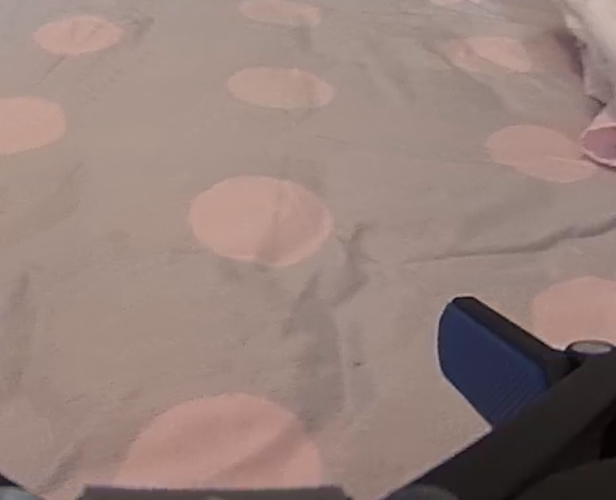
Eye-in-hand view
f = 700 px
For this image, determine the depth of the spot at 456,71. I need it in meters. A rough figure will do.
0.51
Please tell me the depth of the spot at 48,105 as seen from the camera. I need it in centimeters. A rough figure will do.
44
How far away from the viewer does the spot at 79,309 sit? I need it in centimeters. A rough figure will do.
30
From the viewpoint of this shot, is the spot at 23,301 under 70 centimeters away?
Yes
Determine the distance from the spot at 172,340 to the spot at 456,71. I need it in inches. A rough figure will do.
13
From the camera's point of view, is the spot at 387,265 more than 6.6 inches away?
Yes
